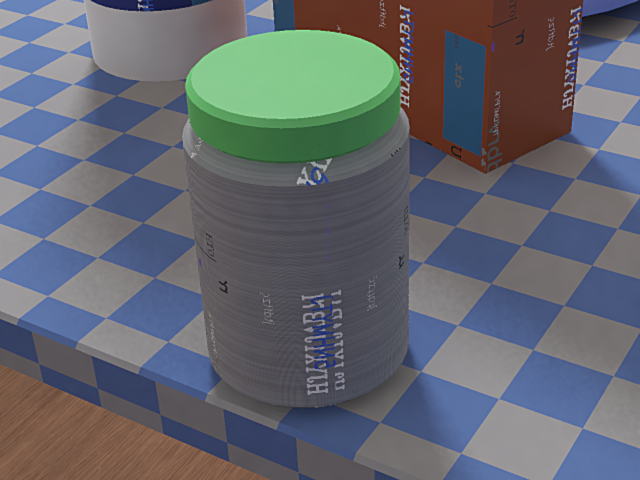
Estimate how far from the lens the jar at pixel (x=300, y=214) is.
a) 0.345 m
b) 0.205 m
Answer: a)
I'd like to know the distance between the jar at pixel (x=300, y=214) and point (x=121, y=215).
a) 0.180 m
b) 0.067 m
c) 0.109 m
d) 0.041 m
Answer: a)
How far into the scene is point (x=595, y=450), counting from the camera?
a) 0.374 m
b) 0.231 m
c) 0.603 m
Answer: a)
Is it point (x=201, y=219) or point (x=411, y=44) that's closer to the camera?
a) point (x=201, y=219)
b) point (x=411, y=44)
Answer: a)
